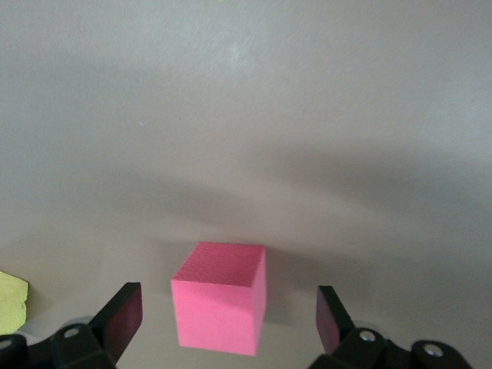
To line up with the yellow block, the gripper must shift left.
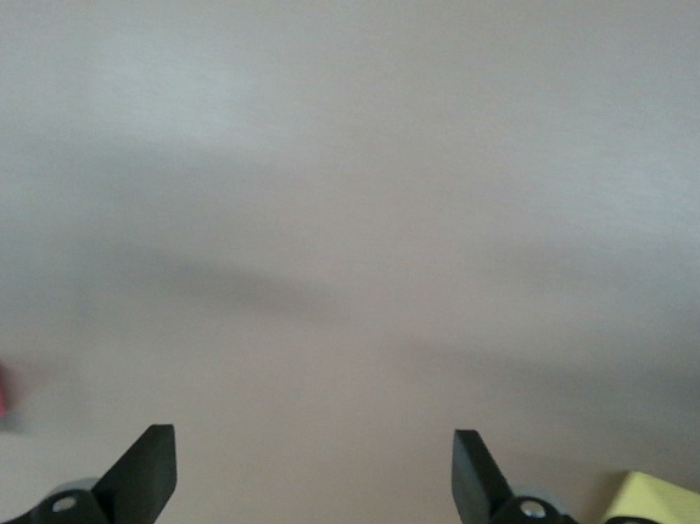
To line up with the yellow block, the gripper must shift right.
